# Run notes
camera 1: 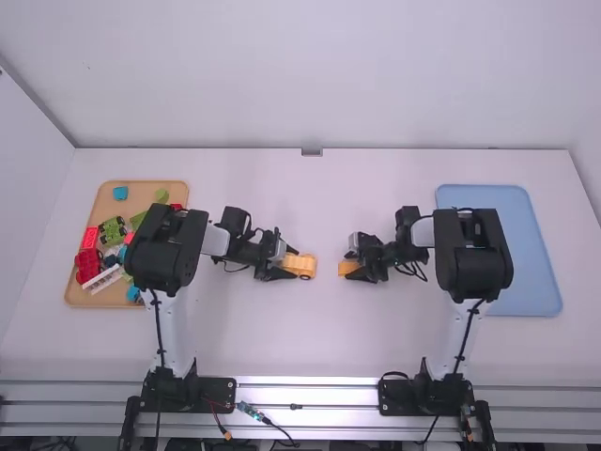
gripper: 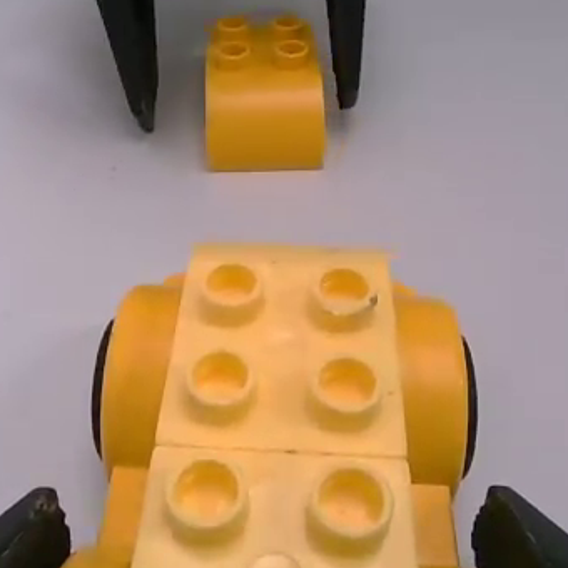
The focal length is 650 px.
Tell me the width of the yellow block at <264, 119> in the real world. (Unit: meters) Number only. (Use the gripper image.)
0.032
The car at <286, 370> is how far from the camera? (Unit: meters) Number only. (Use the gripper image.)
0.087
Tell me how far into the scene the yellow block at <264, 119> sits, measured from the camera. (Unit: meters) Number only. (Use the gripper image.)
0.174
